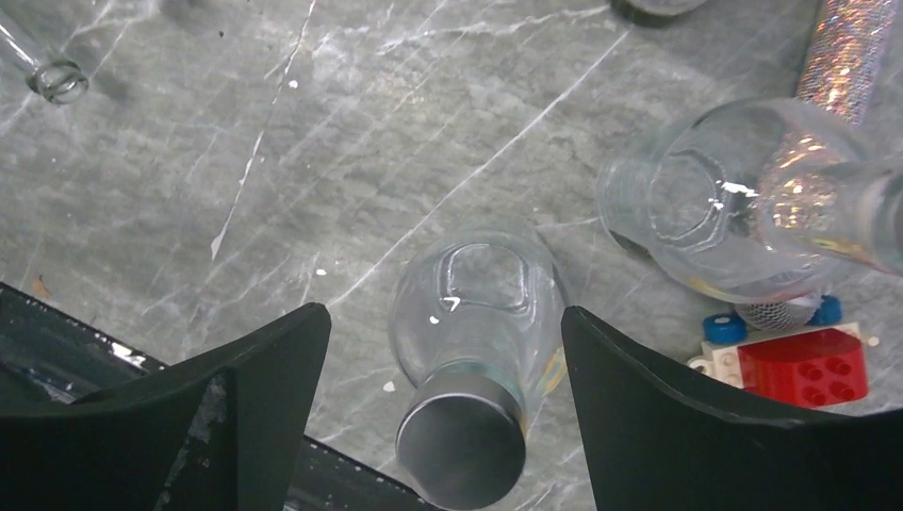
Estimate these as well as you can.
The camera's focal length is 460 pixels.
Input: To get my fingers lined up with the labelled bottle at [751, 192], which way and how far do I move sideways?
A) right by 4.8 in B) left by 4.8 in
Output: A
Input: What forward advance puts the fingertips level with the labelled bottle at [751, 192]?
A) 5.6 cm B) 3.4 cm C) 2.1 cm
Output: A
